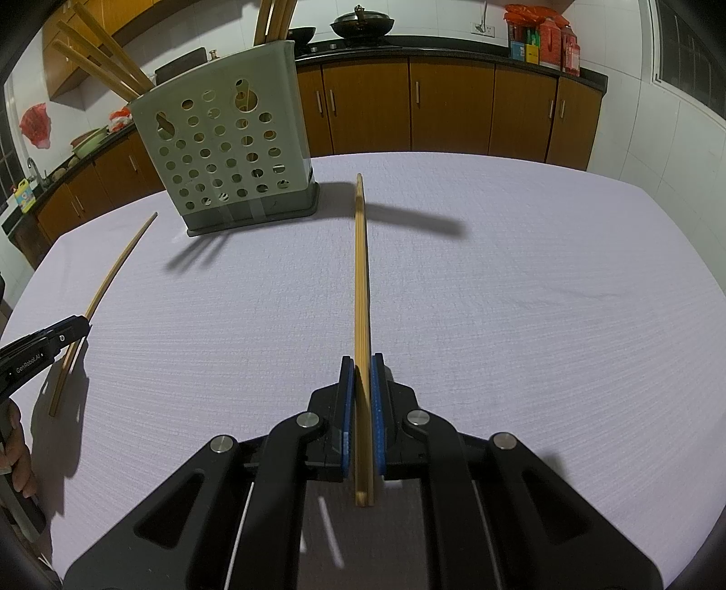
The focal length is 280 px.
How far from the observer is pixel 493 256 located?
0.605 ft

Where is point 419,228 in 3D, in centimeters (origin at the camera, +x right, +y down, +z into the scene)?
(4.3, -5.2, 21.0)

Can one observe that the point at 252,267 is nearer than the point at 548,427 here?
No

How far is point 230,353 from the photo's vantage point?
14.9 cm

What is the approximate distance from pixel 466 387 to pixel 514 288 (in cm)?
7.9

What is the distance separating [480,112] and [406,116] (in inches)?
15.37

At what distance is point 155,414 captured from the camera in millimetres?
123

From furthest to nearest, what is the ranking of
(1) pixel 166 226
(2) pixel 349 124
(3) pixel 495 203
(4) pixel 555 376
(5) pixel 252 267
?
(2) pixel 349 124, (1) pixel 166 226, (3) pixel 495 203, (5) pixel 252 267, (4) pixel 555 376

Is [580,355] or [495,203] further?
[495,203]

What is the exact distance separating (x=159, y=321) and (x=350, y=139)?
4.347ft

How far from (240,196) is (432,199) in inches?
6.70

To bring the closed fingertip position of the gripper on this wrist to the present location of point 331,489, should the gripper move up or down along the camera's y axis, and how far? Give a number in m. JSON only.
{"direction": "down", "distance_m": 0.048}

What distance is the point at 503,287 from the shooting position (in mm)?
166

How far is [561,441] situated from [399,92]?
1.390m

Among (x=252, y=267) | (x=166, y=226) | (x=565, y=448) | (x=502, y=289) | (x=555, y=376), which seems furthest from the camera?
(x=166, y=226)

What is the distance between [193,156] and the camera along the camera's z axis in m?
0.176

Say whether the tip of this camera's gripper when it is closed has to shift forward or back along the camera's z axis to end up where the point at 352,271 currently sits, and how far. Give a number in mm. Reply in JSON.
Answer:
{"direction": "forward", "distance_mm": 56}

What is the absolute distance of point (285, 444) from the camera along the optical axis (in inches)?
2.60

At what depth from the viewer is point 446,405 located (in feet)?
0.400

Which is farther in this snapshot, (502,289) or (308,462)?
(502,289)

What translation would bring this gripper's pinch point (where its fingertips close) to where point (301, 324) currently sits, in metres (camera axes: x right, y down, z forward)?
(-0.037, -0.019, 0.030)

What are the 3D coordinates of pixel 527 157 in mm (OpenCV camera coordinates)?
(955, -798, 1268)

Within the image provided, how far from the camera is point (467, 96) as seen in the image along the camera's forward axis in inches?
40.96

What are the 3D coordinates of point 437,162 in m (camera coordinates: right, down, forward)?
(0.087, -0.154, 0.291)

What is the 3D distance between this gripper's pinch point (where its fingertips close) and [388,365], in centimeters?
1.5

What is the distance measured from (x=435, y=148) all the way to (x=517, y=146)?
0.493 metres

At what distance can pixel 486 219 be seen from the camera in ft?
0.702
